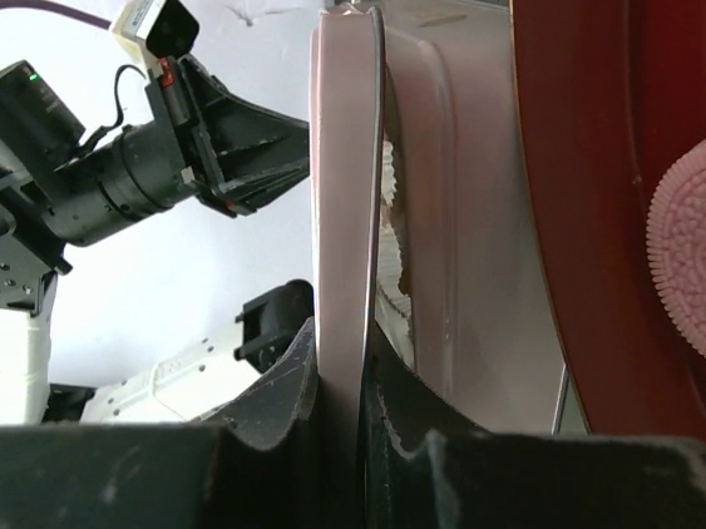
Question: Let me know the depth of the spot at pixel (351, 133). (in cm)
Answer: 9 centimetres.

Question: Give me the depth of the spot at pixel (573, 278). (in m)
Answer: 0.12 metres.

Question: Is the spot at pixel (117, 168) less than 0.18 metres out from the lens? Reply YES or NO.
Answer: NO.

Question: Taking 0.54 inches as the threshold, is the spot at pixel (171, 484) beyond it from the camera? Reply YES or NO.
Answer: YES.

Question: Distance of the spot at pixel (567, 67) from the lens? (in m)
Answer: 0.11 metres.

